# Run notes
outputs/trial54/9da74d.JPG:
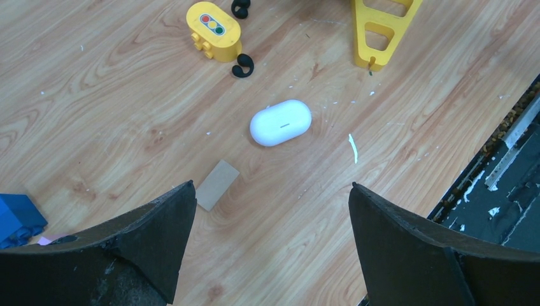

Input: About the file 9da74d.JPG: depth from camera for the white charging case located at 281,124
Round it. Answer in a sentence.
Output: The white charging case located at 281,124 has a depth from the camera of 28 centimeters.
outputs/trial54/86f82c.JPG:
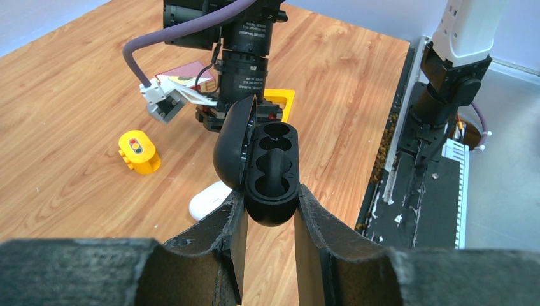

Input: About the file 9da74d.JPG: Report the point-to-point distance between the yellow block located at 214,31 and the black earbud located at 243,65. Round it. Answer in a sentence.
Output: distance from the yellow block located at 214,31 to the black earbud located at 243,65 is roughly 5 centimeters
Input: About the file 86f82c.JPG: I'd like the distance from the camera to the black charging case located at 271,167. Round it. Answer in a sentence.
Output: The z-distance from the camera to the black charging case located at 271,167 is 12 centimeters.
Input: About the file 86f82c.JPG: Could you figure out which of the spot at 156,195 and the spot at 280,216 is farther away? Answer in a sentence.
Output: Checking the spot at 156,195 against the spot at 280,216, the farther from the camera turns out to be the spot at 156,195.
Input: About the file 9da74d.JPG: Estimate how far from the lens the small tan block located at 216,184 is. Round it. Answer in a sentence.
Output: The distance from the camera to the small tan block located at 216,184 is 28 centimeters.
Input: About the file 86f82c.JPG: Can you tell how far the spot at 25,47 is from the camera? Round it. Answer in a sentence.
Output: From the lens, the spot at 25,47 is about 54 centimeters away.
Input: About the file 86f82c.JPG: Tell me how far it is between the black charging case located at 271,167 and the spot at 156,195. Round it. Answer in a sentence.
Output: The direct distance between the black charging case located at 271,167 and the spot at 156,195 works out to 31 centimeters.
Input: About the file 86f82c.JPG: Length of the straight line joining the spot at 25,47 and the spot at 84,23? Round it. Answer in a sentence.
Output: The real-world distance between the spot at 25,47 and the spot at 84,23 is approximately 12 centimeters.
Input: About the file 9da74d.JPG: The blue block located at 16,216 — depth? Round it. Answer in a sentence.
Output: Along the camera's viewing axis, the blue block located at 16,216 is 24 centimeters out.
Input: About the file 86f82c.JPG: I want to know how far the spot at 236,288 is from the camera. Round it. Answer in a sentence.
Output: The depth of the spot at 236,288 is 8 centimeters.
